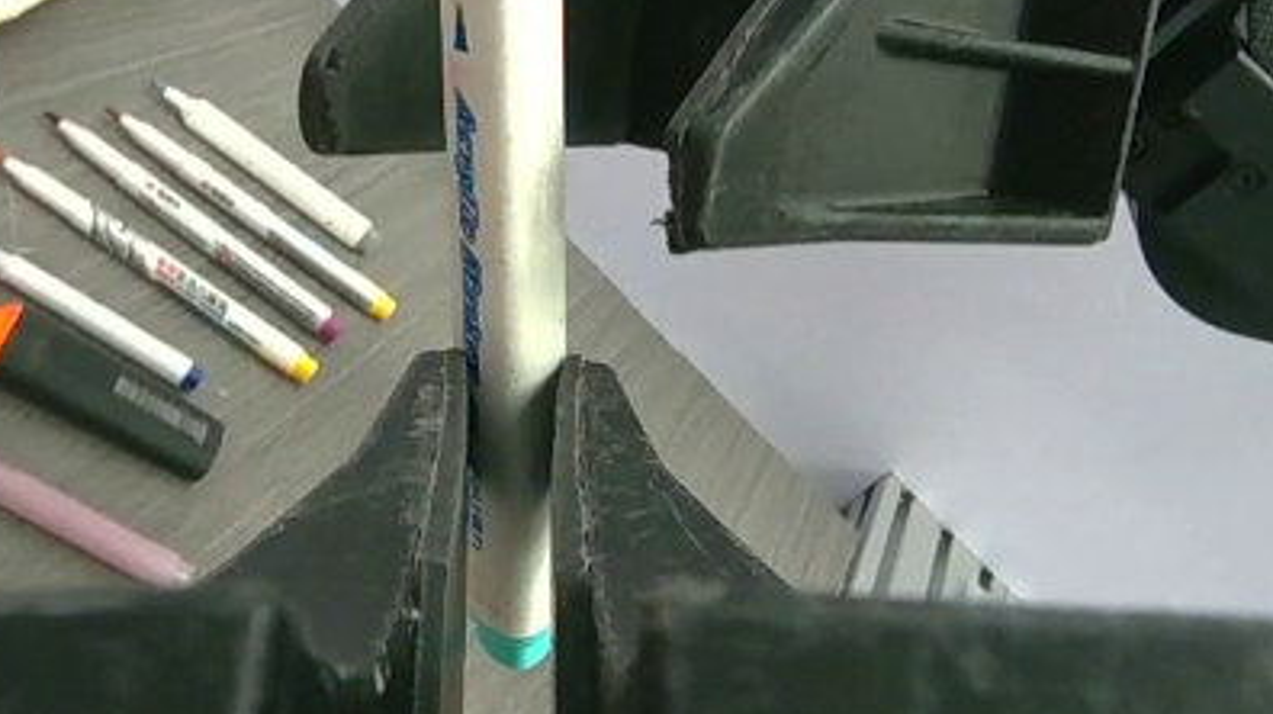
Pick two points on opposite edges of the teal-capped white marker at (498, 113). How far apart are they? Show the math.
Real size ≈ 1.2 cm
Opposite edges: (447, 116), (562, 111)
Size in pixels = √((562 − 447)² + (116 − 111)²) = 115 px
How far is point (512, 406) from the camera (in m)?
0.13
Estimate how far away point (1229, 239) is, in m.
0.24
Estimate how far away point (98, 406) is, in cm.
37.7
